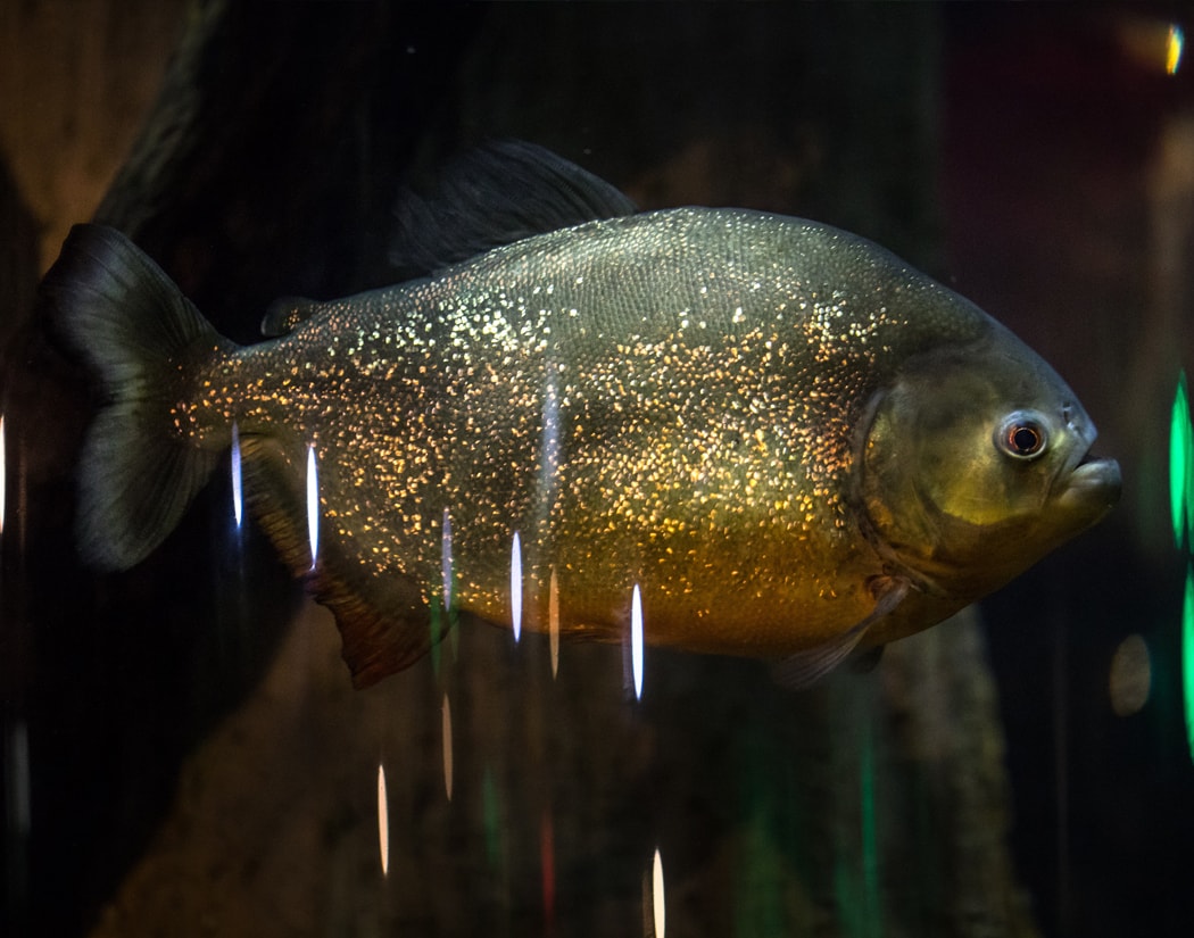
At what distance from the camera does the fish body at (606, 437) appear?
12.1 inches
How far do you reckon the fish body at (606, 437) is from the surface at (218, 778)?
7.0 inches
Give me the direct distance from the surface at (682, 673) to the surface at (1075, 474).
5.7 inches
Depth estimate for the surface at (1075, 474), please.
11.5 inches
